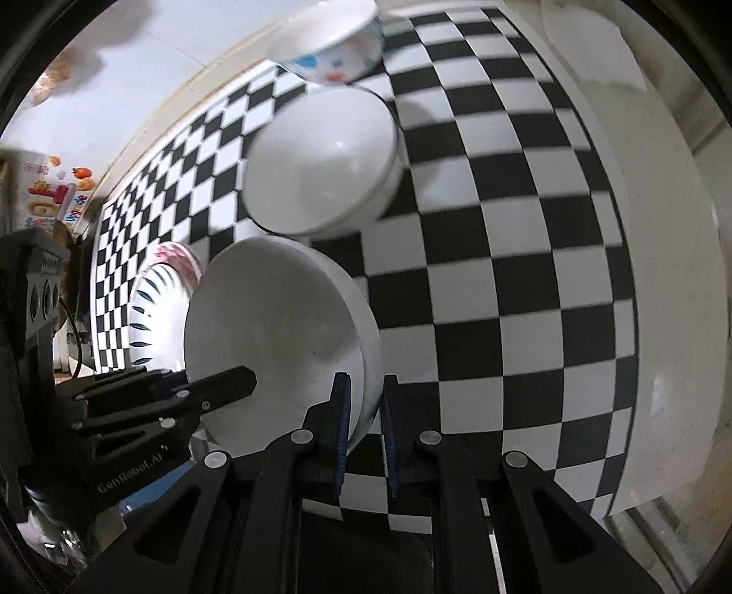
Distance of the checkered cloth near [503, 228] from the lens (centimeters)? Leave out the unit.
16.7

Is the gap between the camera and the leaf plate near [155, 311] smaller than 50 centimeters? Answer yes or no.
yes

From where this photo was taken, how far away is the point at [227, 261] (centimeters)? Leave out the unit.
13.7

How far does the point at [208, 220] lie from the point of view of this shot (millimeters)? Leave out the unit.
271

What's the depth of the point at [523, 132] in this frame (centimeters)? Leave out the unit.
15.7

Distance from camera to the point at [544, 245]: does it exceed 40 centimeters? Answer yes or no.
no

